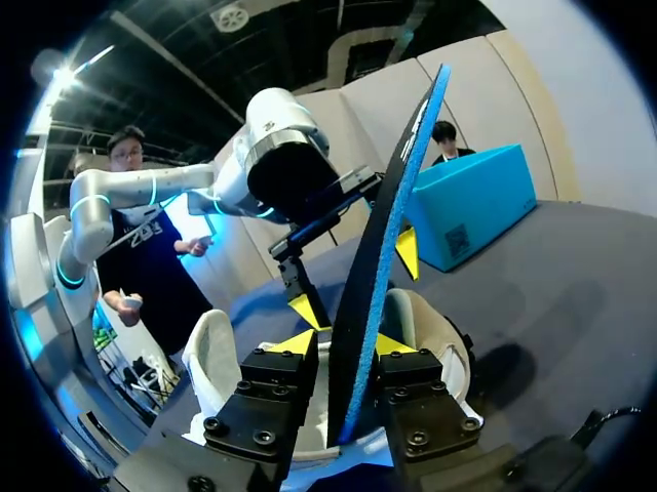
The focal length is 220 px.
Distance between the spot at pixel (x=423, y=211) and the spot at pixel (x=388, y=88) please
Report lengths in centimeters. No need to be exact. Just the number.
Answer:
185
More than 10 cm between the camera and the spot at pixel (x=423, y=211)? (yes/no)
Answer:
Yes
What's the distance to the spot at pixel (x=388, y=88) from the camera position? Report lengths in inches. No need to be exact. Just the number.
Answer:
59
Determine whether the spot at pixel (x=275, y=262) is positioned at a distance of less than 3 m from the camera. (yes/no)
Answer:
Yes
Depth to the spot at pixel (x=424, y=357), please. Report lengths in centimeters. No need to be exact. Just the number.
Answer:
8
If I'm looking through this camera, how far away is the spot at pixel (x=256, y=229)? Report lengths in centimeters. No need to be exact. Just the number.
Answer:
188
